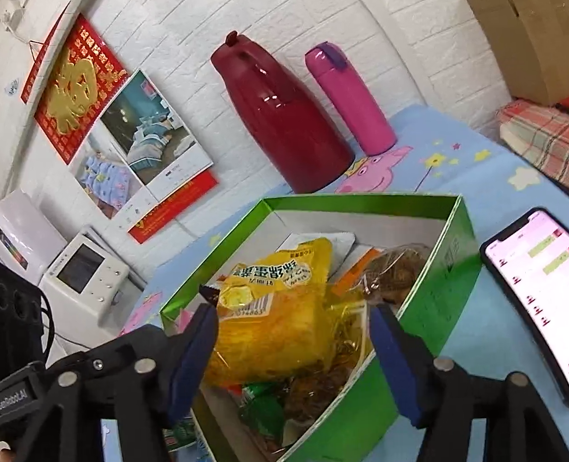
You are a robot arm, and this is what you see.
Which is more close to camera, point (61, 146) or point (262, 313)?
A. point (262, 313)
B. point (61, 146)
Answer: A
Which is more close to camera, point (367, 440) or point (218, 148)?
A. point (218, 148)
B. point (367, 440)
Answer: B
Which is more close to camera, point (240, 56) or point (178, 182)?
A. point (240, 56)
B. point (178, 182)
Answer: A
Quick one: depth of point (101, 93)?
A. 91 cm
B. 52 cm
Answer: B
Roughly how far is point (367, 440) from point (101, 93) in the actual scene?
A. 43 cm
B. 77 cm
Answer: B
Distance of point (218, 148) relative to point (240, 56)?
A. 14 cm
B. 41 cm
C. 24 cm
Answer: C
Measure point (178, 182) to point (262, 313), straight line.
A. 55 cm
B. 28 cm
C. 39 cm
Answer: A
